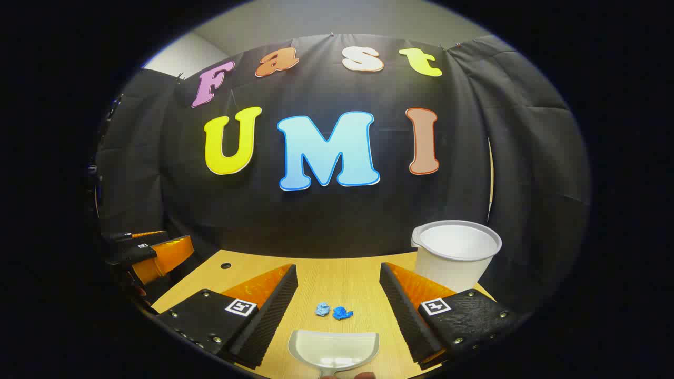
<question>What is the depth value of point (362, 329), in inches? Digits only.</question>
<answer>9.7</answer>
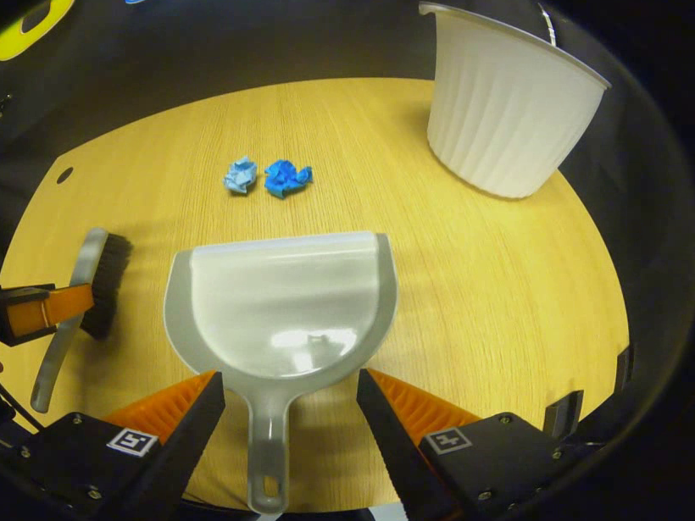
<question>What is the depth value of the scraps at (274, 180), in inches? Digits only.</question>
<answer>9.0</answer>
